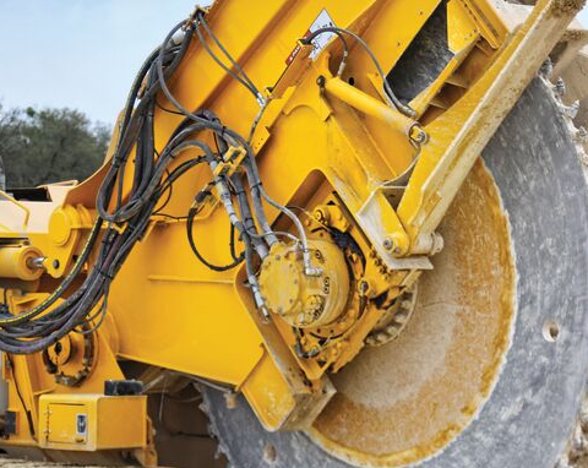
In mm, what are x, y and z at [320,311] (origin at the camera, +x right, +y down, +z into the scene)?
(120, 355, 6759)

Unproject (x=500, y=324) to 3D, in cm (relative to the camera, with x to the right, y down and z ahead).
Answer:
(92, 40, 668)

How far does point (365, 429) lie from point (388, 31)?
6.26 feet

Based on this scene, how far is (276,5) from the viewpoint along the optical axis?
284 inches

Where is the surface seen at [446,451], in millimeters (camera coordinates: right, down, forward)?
(705, 1005, 6845)

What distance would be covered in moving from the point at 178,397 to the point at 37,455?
87 cm

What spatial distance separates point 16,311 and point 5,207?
651 millimetres

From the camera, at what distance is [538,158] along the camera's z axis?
6.54 m

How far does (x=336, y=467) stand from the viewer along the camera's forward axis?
24.0 ft

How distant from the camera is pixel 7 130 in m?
33.3

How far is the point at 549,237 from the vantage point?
21.4 feet

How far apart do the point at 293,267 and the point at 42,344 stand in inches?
70.7

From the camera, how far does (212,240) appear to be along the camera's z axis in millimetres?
7505

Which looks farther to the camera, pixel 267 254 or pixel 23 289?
pixel 23 289

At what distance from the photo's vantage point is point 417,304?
6.96 m

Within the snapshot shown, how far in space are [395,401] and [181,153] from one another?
1.71 meters

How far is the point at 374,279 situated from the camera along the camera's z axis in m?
6.72

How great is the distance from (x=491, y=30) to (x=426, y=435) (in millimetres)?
1888

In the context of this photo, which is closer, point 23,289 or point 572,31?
point 572,31

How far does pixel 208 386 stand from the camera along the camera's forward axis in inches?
306
